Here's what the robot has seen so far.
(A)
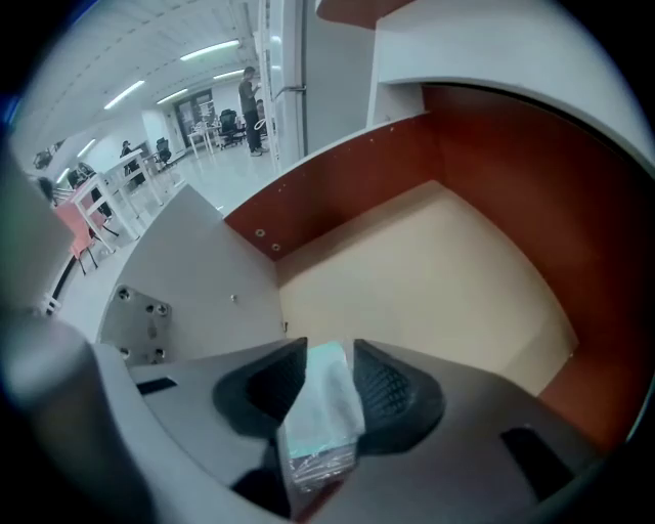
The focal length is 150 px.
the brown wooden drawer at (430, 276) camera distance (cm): 13.7
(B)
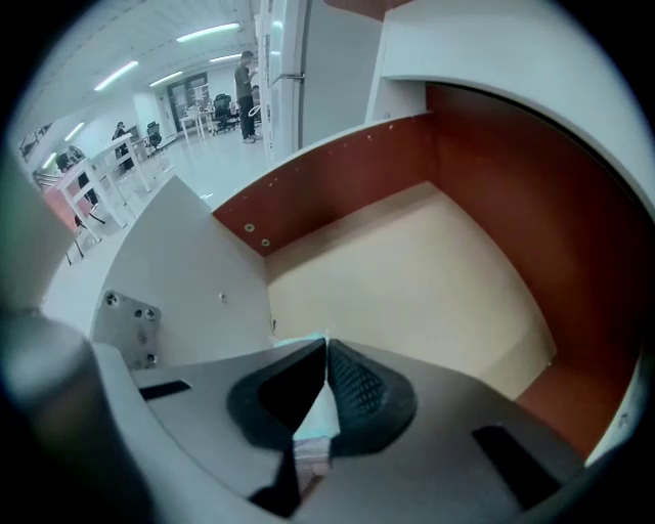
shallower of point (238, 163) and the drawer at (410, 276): drawer at (410, 276)
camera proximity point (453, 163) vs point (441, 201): point (453, 163)
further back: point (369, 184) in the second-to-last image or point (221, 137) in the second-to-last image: point (221, 137) in the second-to-last image
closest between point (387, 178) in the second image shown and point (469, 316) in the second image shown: point (469, 316) in the second image shown
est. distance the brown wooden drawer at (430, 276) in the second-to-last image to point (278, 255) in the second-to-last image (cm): 19.9
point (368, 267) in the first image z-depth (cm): 16.8
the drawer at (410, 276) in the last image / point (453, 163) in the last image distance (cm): 15.3
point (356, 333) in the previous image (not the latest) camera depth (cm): 14.2
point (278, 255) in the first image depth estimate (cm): 22.5
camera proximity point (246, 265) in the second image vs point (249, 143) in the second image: point (246, 265) in the second image
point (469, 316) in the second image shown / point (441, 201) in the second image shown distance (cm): 14.6
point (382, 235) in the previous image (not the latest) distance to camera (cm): 17.9
